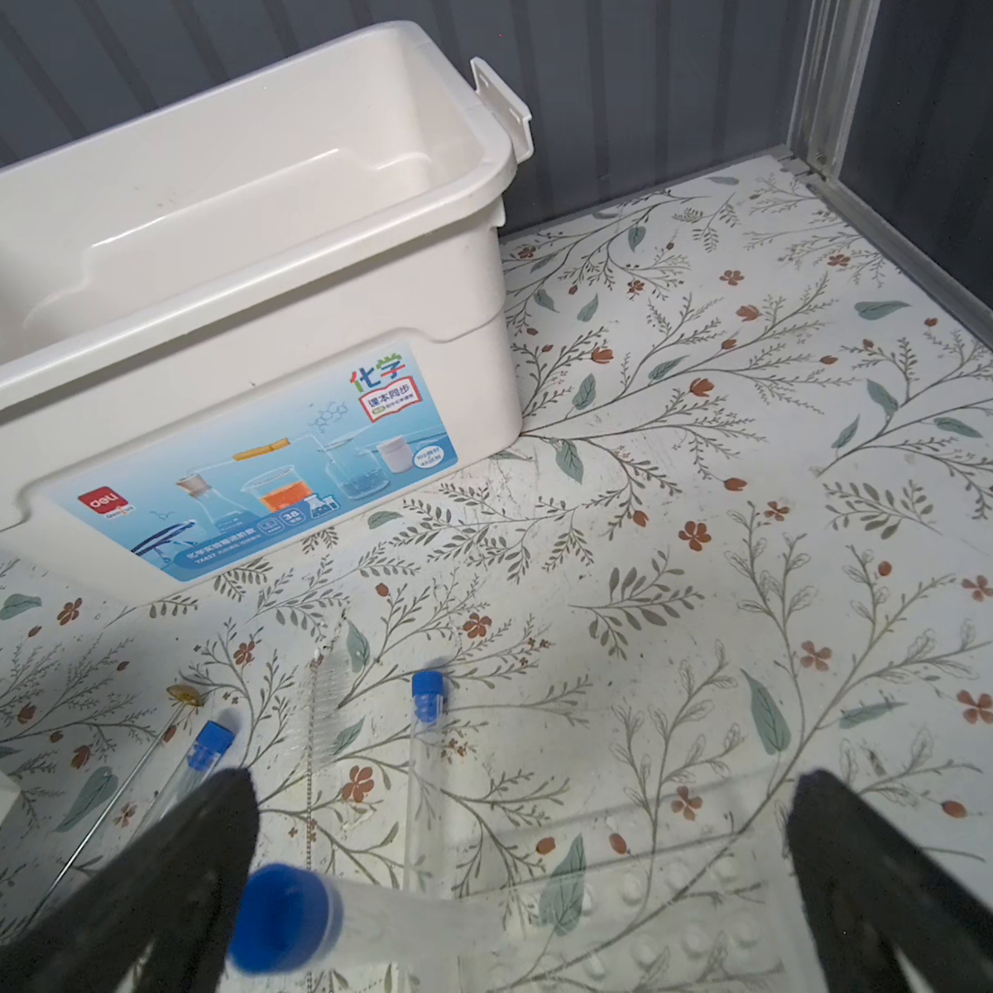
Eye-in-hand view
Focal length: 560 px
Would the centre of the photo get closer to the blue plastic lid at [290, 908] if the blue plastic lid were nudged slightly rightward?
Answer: yes
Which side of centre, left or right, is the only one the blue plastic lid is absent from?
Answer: right
